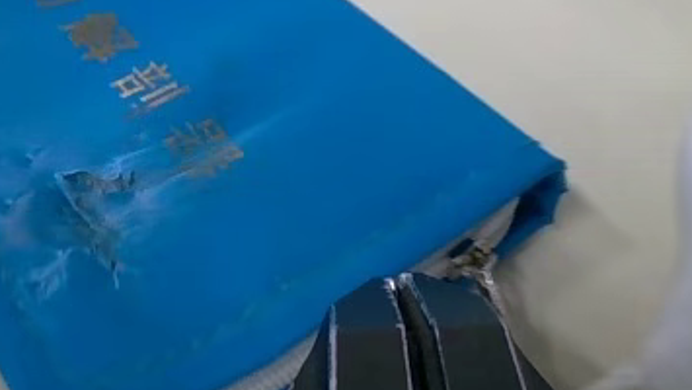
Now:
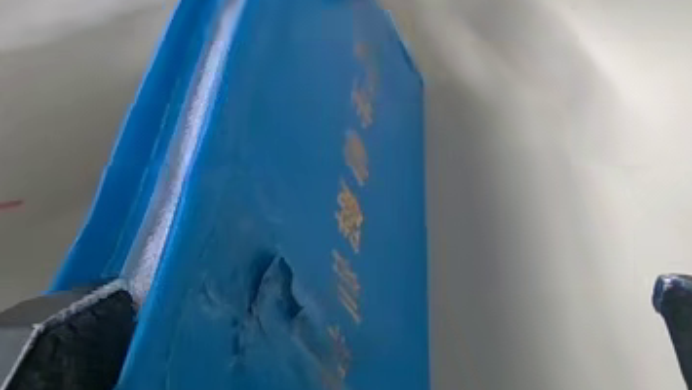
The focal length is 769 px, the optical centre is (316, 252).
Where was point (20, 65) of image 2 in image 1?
out of view
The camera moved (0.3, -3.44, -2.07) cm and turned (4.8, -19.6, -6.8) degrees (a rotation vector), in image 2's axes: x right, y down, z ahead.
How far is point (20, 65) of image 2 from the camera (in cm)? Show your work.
In image 1: out of view, so can't triangulate
Depth: about 30.3 cm
